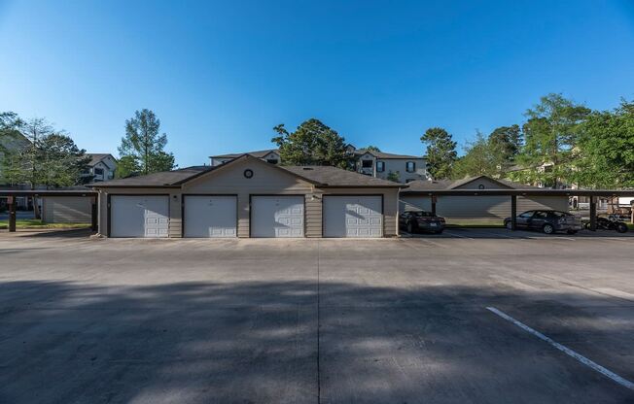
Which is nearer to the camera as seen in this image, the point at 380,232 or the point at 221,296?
the point at 221,296

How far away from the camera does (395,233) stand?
660 inches

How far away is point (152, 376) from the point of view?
3.31 metres

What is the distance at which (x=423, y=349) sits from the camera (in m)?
3.92

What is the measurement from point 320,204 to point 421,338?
1258 cm

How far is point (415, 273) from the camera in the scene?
819 cm

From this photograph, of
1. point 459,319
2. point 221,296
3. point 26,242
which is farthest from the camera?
point 26,242

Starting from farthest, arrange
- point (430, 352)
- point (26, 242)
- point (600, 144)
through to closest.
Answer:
point (600, 144) > point (26, 242) > point (430, 352)

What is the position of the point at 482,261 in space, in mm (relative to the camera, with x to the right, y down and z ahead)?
(5301, 1912, 9836)

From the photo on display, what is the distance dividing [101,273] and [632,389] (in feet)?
33.2

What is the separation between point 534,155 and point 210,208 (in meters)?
30.9

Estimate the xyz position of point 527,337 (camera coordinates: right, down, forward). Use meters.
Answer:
(2.92, 1.88, 4.27)

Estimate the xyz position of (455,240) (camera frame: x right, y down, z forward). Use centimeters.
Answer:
(696, 193, 1545)

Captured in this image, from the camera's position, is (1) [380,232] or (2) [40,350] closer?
(2) [40,350]

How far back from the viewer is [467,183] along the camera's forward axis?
28.0 meters

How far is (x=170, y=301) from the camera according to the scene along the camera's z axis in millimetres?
5777

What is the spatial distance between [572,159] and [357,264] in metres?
28.9

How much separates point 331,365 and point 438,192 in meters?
17.4

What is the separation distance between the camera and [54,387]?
3127 mm

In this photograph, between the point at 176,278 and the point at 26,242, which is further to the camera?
the point at 26,242

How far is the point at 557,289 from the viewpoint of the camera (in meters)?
6.59

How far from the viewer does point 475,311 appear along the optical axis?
529cm

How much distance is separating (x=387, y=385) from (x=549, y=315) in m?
3.72
